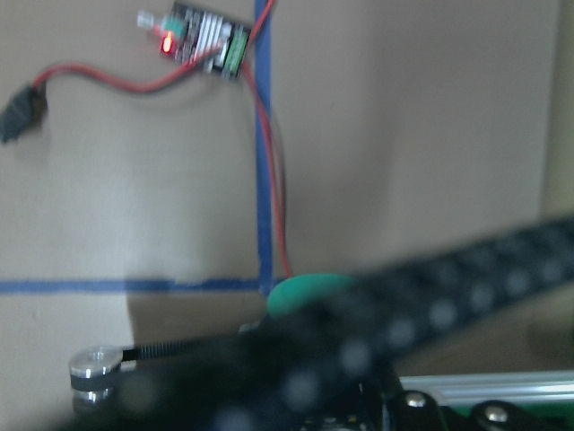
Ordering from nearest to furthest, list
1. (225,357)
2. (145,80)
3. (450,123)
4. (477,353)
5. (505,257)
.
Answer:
(225,357), (505,257), (145,80), (450,123), (477,353)

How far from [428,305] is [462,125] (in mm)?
200

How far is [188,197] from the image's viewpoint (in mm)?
291

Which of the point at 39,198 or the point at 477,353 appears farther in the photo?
the point at 477,353

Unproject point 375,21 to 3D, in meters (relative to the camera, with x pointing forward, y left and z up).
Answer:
(0.284, -0.059, 0.133)

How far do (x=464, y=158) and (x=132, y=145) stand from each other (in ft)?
0.773

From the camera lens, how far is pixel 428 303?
14.4cm

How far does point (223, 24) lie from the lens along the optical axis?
0.897ft

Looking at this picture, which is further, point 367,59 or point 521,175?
point 521,175

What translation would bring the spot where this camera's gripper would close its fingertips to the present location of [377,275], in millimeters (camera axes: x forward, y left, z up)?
(3, -22, 35)

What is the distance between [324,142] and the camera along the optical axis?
293mm

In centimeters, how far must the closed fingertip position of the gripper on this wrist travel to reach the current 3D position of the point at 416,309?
4.4

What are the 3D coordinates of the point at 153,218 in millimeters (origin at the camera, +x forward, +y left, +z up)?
(291, 95, -1)

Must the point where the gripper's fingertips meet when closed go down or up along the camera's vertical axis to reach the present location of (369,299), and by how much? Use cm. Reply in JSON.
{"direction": "up", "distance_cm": 2.9}

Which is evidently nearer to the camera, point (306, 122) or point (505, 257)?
point (505, 257)

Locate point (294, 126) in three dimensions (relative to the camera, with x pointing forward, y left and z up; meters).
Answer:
(0.290, -0.004, 0.063)

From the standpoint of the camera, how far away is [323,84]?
0.287 metres

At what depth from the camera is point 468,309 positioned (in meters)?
0.149

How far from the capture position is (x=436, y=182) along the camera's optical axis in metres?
0.305

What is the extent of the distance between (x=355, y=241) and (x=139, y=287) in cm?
16.0

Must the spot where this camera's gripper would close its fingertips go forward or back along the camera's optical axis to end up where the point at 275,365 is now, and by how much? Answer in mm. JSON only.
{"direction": "back", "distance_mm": 43}

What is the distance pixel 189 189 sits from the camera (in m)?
0.290

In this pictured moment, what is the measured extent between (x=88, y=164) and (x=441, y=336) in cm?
24.6

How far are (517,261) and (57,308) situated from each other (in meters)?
0.290

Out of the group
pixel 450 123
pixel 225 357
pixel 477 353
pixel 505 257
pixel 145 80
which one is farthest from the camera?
pixel 477 353

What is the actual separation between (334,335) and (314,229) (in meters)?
0.177

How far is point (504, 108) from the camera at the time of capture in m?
0.301
